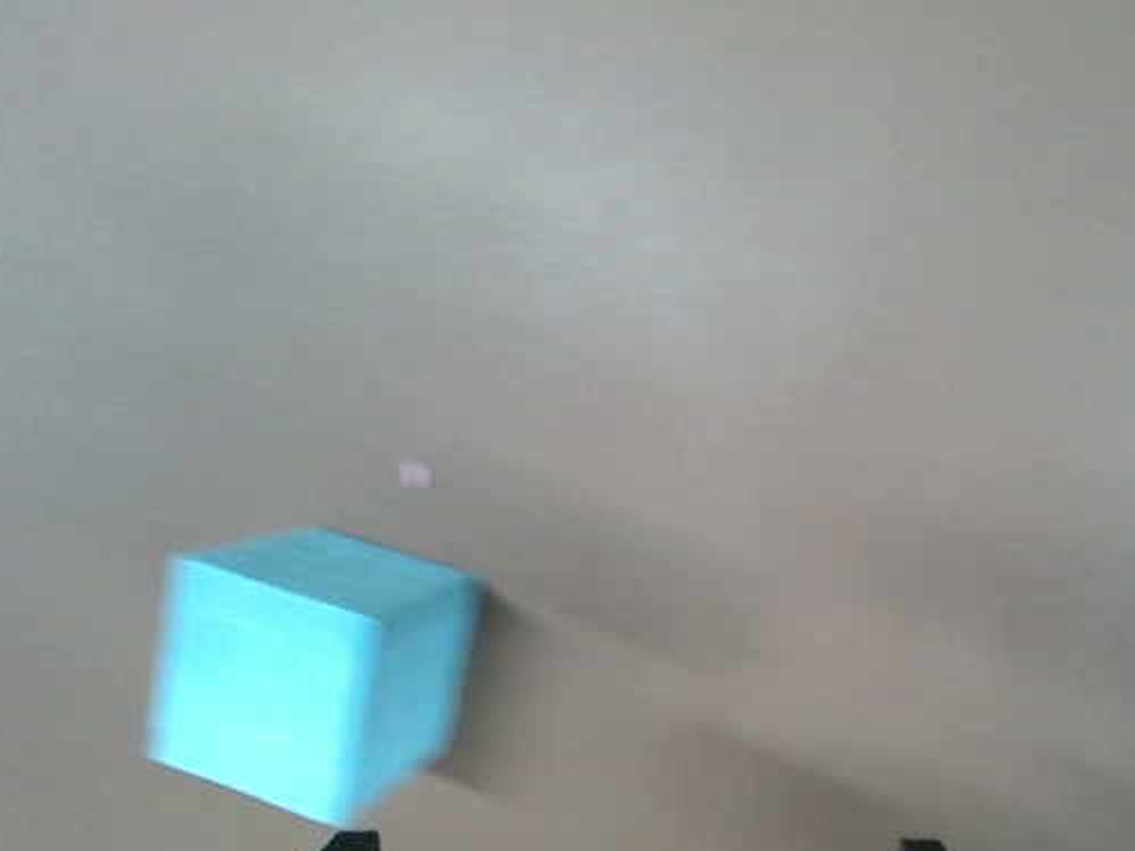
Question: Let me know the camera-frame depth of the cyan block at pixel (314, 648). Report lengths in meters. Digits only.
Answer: 0.227

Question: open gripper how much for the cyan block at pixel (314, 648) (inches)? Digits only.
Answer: 3.4

